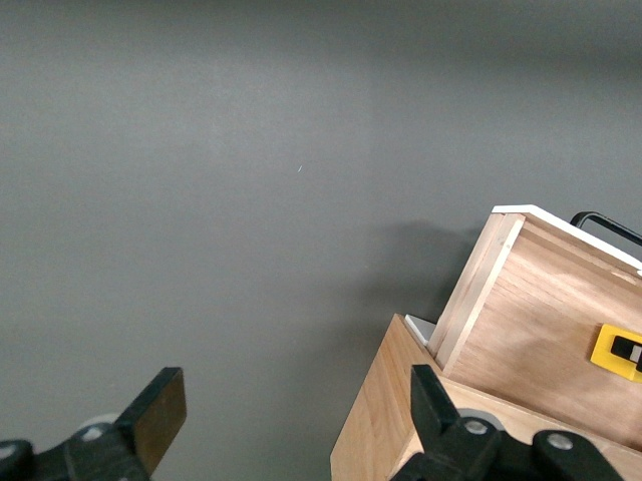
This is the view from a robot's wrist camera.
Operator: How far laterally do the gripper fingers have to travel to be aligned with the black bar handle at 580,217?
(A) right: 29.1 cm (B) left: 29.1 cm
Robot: A
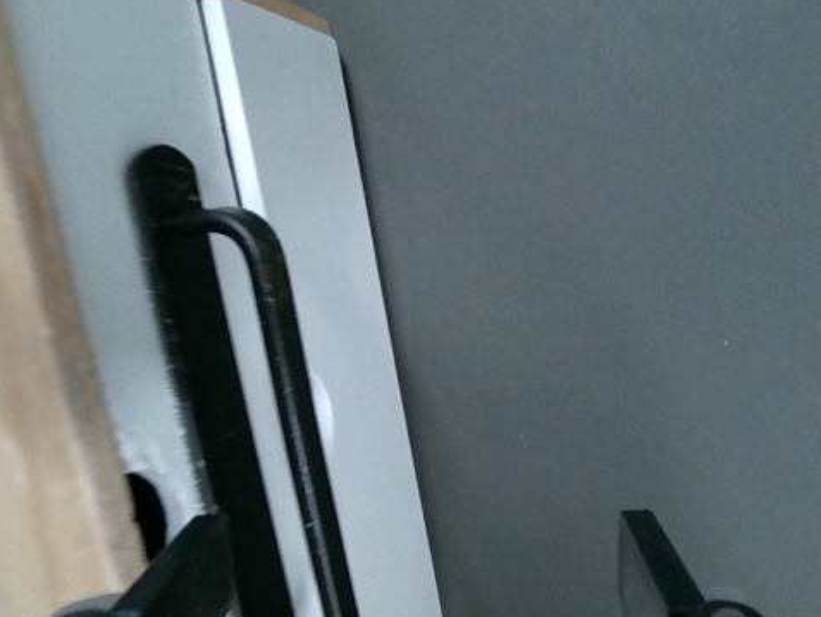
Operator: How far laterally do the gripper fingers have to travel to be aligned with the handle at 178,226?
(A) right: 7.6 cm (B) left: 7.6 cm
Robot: B
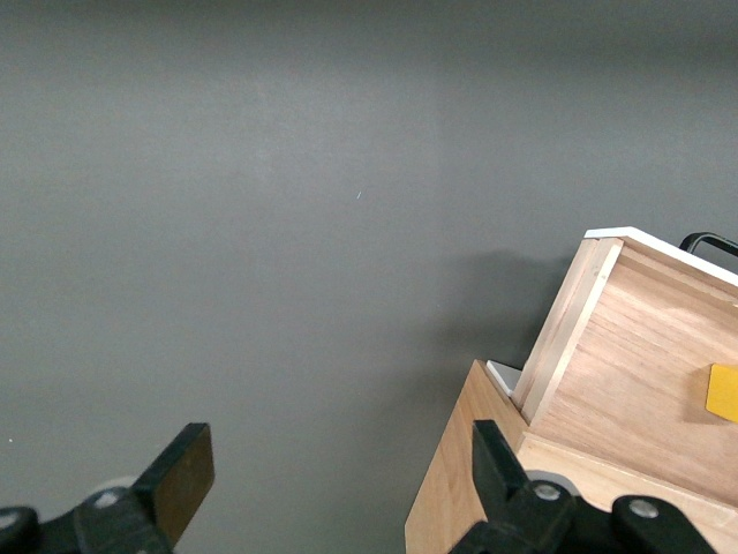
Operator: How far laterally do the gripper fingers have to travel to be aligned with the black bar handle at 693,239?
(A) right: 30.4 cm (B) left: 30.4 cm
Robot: A
